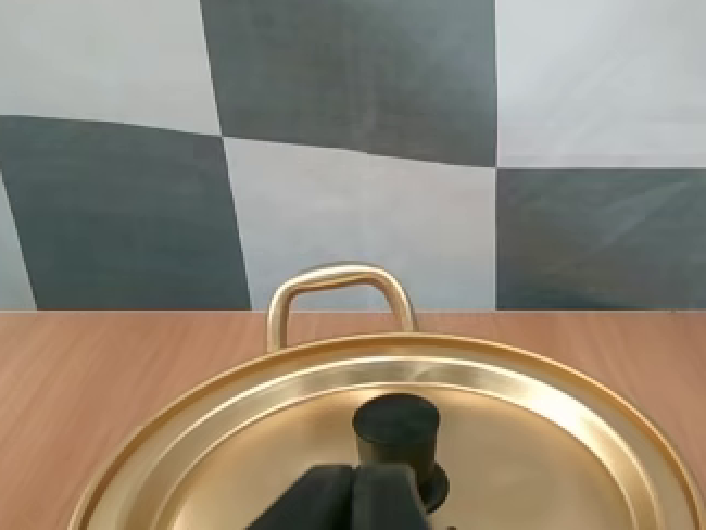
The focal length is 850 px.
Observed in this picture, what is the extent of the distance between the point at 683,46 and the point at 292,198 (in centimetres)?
22.7

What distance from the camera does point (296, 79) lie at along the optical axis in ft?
1.494

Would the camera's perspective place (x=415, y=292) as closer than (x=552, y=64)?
No

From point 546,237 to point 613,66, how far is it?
0.096m

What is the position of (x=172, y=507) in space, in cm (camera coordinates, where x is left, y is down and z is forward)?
(5.4, 7.3, 26.0)

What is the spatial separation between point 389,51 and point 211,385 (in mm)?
222

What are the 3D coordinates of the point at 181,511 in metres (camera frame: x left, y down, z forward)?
(0.051, 0.075, 0.262)

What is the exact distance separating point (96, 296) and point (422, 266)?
229 millimetres

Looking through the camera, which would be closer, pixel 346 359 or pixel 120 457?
pixel 120 457

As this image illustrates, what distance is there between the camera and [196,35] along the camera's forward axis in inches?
18.23

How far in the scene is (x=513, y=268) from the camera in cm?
45.9

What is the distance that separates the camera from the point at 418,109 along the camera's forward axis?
0.442 metres

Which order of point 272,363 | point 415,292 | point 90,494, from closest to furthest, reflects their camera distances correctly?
1. point 90,494
2. point 272,363
3. point 415,292

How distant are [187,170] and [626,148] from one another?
9.83 inches

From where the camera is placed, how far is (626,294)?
450 millimetres

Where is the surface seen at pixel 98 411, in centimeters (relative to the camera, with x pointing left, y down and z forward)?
(11.6, 6.8, 40.2)

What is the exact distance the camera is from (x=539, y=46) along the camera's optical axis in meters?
0.425

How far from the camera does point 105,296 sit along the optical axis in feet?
1.880

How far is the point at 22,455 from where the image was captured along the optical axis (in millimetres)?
378

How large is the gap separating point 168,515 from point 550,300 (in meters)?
0.267

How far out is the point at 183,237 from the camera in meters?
0.531

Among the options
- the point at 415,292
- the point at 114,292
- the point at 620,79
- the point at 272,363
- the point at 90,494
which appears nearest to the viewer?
the point at 90,494
